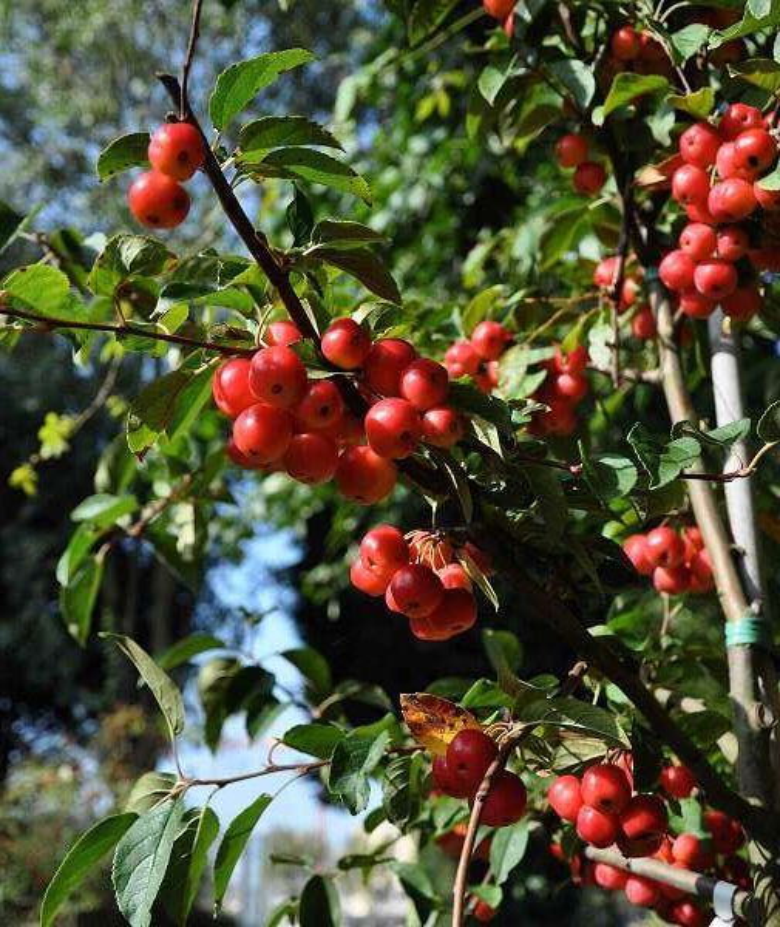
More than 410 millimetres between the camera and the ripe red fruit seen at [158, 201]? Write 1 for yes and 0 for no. 1
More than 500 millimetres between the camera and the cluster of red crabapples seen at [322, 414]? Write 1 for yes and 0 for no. 1
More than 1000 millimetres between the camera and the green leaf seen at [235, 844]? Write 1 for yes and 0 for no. 0
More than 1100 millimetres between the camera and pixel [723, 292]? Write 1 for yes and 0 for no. 0
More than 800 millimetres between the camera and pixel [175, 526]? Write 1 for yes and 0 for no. 1
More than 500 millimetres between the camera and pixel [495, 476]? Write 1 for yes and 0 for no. 1
